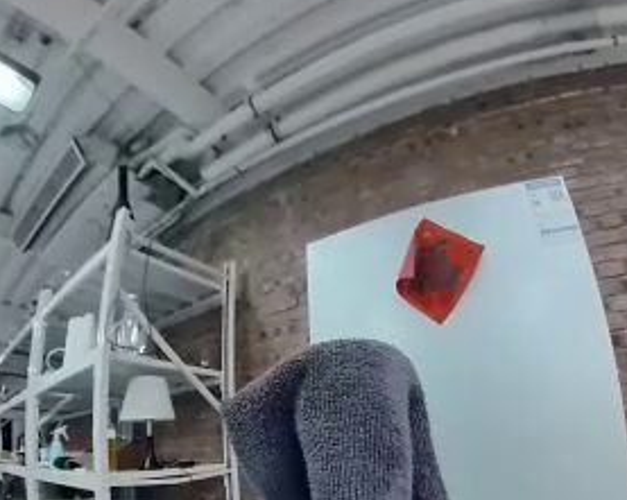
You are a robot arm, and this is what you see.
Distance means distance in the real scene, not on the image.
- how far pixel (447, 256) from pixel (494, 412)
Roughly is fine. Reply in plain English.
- From pixel (447, 256) to pixel (494, 412) it is 27 cm.
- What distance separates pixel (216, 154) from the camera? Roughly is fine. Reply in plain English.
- The range from the camera to pixel (216, 154) is 200 cm.
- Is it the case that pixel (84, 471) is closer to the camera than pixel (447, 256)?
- No.
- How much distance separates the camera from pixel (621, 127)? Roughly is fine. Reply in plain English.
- From the viewpoint of this photo, pixel (621, 127) is 109 cm away.
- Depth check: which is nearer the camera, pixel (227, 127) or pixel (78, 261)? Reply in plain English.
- In this photo, of pixel (227, 127) and pixel (78, 261), the one closer to the camera is pixel (227, 127).
